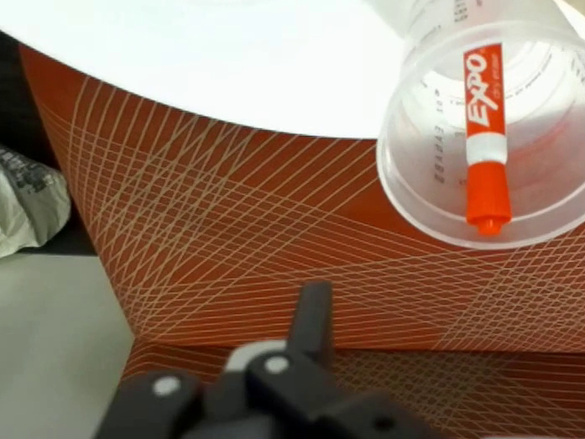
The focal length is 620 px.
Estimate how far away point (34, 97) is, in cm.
67.1
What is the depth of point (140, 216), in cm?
73.5
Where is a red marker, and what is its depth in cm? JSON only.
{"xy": [484, 100], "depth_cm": 25.3}
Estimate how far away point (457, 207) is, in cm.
24.7
